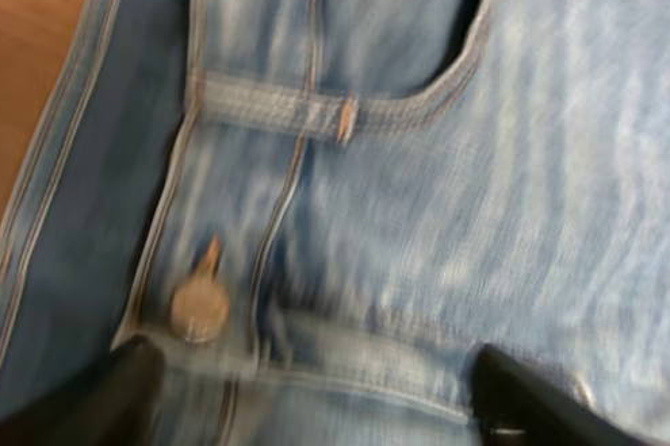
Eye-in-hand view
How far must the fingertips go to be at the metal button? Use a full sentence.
The distance from the fingertips to the metal button is 6.5 cm.
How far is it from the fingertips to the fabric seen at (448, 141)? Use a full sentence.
The fabric lies roughly 11.2 cm from the fingertips.
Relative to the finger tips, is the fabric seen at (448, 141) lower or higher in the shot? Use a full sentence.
In the shot, the fabric seen at (448, 141) appears higher than the finger tips.
